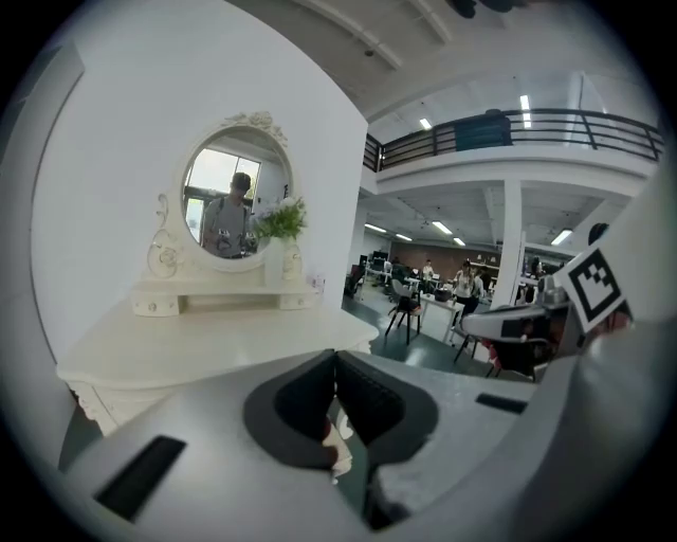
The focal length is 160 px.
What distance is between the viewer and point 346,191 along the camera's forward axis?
35.10 inches

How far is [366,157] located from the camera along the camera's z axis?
9.349ft

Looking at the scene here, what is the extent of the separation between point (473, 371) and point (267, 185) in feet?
7.810

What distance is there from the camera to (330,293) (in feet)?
3.147

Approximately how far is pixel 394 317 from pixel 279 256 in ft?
6.213

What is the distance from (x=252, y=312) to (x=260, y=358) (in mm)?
282

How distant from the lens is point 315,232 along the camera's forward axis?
80.3 centimetres

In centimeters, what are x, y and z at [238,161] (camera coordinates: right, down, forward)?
(-40.6, -45.3, 51.7)

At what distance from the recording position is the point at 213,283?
528mm

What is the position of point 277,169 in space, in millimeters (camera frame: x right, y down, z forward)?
(-270, -460, 626)

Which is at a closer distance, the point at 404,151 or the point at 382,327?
the point at 382,327

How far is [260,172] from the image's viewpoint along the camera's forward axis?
58.5 cm

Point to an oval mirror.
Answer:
[235, 202]

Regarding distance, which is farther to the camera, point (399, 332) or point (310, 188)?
point (399, 332)

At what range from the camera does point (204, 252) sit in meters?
0.500

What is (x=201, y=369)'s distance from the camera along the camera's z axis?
0.784 ft

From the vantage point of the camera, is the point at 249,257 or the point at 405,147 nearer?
the point at 249,257

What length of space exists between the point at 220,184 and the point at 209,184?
0.135ft
